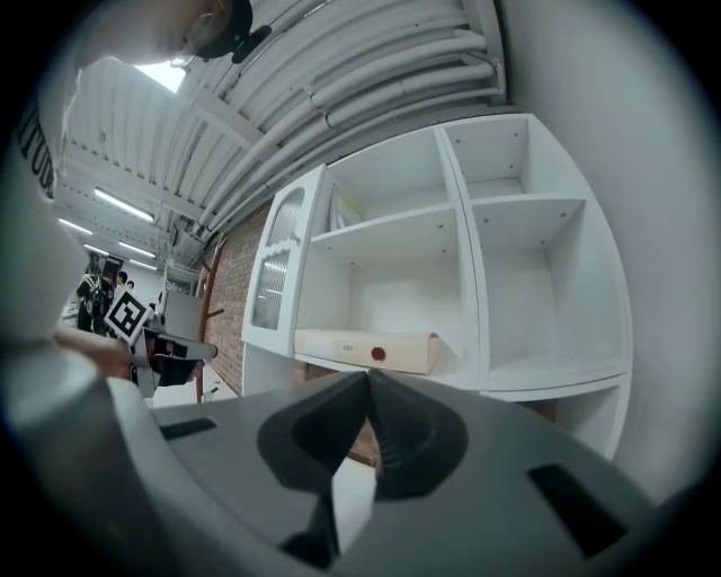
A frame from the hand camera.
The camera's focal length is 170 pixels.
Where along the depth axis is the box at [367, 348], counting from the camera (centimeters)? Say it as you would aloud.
twenty-nine centimetres

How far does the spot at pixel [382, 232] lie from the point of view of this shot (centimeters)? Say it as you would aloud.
forty centimetres

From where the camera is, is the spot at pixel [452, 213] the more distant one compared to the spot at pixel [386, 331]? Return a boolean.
false

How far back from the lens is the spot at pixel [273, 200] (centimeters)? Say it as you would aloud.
one hundred forty-six centimetres

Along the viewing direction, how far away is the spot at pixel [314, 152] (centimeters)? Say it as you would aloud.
one hundred one centimetres

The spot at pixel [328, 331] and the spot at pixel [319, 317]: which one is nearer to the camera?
the spot at pixel [328, 331]

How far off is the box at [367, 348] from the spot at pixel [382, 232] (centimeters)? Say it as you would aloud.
twenty-six centimetres

